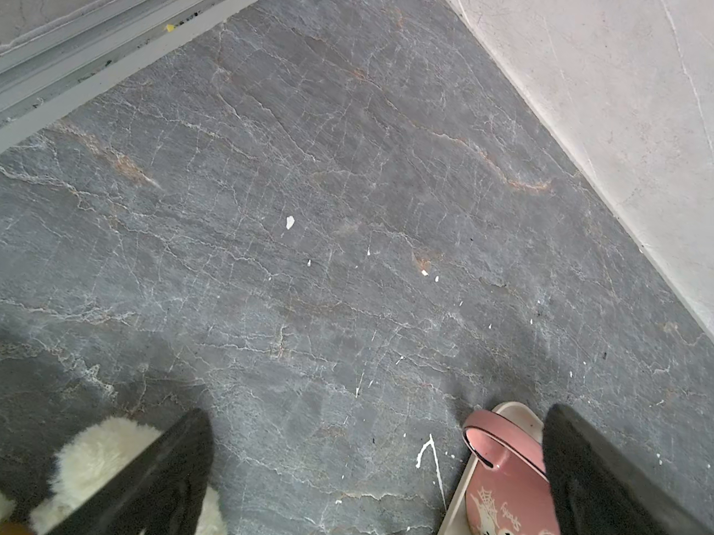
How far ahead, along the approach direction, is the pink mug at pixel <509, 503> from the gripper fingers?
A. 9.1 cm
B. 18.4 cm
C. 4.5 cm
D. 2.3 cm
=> A. 9.1 cm
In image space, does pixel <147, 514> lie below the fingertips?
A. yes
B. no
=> A. yes
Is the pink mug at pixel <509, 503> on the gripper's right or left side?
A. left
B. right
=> B. right
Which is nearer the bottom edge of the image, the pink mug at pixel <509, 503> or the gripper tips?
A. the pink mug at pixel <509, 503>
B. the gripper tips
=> A. the pink mug at pixel <509, 503>
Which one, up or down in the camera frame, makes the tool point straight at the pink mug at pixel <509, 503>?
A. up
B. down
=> B. down
